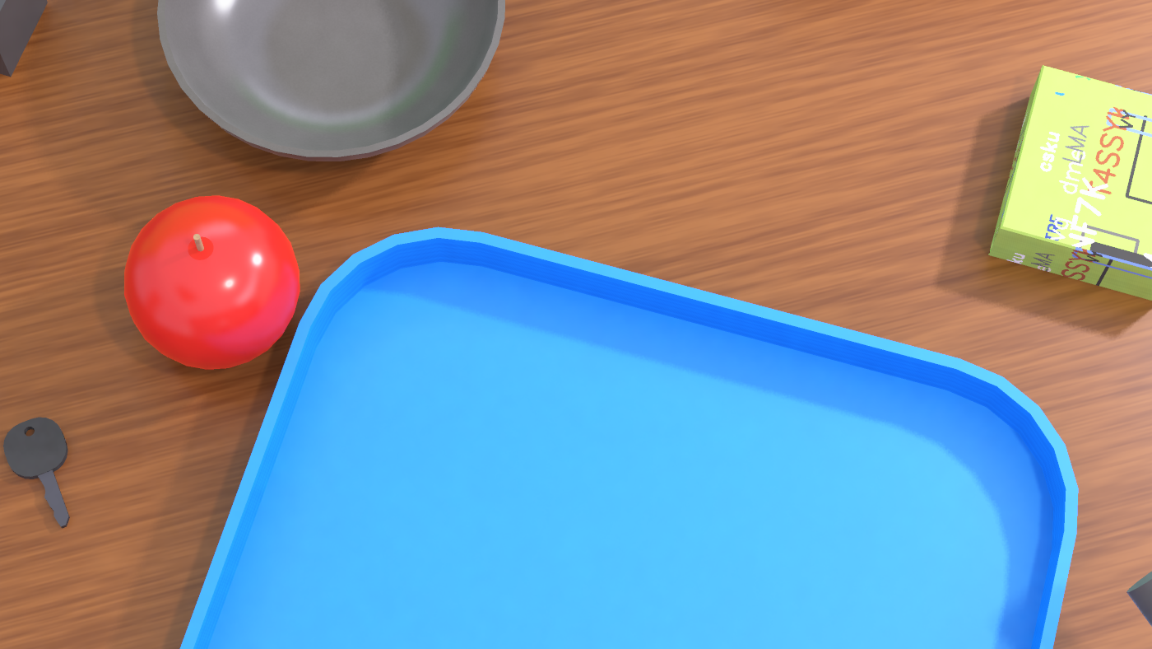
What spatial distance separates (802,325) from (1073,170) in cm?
13.0

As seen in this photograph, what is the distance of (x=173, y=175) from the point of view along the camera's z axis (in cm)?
91.7

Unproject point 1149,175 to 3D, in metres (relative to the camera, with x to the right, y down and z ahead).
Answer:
(0.230, -0.060, 0.891)

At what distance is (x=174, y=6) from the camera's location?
916mm

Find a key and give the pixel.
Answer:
[39, 459]

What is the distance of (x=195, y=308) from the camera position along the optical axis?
0.833m

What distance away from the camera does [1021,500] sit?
862 millimetres

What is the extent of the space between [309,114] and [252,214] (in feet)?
0.282

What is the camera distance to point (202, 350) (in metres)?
0.843

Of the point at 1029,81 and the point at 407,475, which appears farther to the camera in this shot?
the point at 1029,81

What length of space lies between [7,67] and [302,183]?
0.134 m

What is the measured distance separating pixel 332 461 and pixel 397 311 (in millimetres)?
68

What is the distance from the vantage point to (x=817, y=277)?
0.902 meters

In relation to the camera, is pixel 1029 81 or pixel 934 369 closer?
pixel 934 369

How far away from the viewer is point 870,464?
867 millimetres

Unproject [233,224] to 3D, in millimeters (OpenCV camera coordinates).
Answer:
(-130, -38, 843)

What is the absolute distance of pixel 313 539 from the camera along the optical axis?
2.798ft
